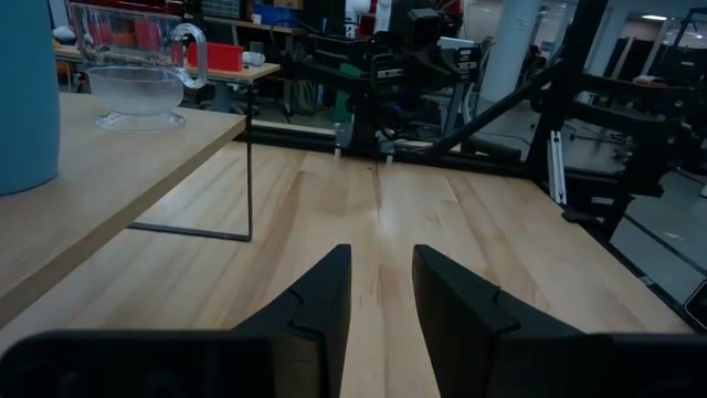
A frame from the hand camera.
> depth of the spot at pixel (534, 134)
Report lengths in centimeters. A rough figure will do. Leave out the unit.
73
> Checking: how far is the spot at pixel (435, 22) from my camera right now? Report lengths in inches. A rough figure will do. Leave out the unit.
22
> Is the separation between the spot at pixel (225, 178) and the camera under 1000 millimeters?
yes
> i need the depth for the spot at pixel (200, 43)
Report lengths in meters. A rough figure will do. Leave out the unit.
0.28
